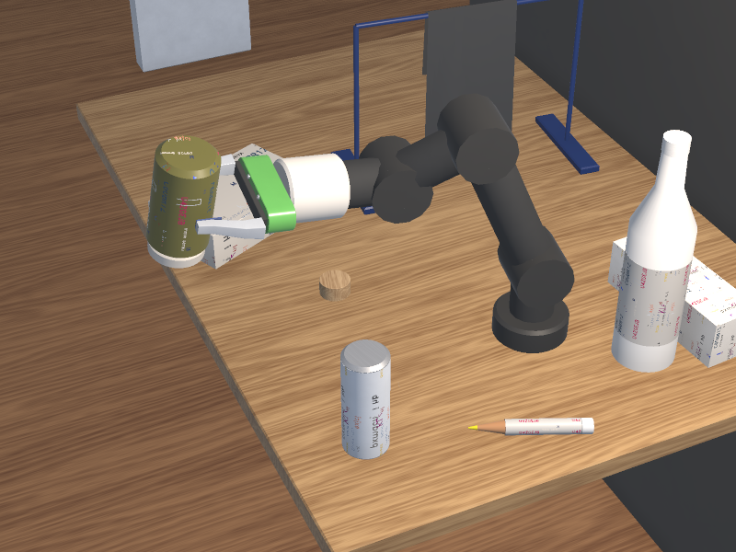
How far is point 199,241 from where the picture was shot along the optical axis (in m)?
1.412

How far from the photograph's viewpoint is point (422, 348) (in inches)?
63.22

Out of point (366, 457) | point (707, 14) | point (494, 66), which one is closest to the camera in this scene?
point (366, 457)

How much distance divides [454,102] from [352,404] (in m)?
0.348

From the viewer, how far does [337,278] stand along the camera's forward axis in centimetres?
168.5

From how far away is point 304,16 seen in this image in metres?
3.777

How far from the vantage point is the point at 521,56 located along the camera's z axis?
7.196 ft

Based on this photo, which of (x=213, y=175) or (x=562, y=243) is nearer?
(x=213, y=175)

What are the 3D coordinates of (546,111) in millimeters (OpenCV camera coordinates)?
(278, -256, 2064)

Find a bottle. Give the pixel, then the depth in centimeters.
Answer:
[656, 266], 147.7 centimeters

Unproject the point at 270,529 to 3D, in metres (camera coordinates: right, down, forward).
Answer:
(-0.165, 0.426, 2.220)

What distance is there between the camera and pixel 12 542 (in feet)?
7.212

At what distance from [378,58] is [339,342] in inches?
29.24

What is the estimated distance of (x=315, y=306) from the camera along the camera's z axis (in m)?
1.671

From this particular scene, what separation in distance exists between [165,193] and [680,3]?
0.789 m

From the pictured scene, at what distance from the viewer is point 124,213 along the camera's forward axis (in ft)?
9.759

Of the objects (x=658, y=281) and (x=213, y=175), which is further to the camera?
(x=658, y=281)

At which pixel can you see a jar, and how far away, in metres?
(181, 200), 1.360 metres

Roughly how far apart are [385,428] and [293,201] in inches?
10.46
